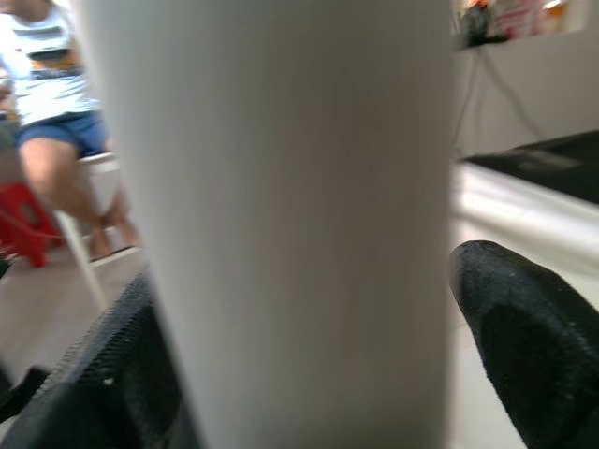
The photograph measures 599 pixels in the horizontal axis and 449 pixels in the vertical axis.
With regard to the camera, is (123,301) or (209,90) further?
(123,301)

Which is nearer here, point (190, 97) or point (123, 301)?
point (190, 97)

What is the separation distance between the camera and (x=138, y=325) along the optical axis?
0.207ft

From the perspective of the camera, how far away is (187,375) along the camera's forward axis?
66mm

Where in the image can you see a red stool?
[20, 224]

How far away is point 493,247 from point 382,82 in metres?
0.06

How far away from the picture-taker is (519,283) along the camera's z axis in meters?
0.07

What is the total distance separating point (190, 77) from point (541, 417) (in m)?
0.08

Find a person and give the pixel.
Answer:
[48, 76]

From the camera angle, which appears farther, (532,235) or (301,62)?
(532,235)

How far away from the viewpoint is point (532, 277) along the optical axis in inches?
2.75

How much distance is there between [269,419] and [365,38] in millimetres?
57

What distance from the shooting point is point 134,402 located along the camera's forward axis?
61 millimetres

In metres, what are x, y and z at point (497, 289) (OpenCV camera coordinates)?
(0.039, 0.014, 0.075)

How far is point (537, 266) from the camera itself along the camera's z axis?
0.241 ft

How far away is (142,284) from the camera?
7.2 centimetres

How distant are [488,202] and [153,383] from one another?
13.39 inches

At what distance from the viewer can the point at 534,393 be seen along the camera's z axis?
6.5 cm

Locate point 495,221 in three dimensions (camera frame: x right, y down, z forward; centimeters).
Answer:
(16.8, 0.0, 32.9)
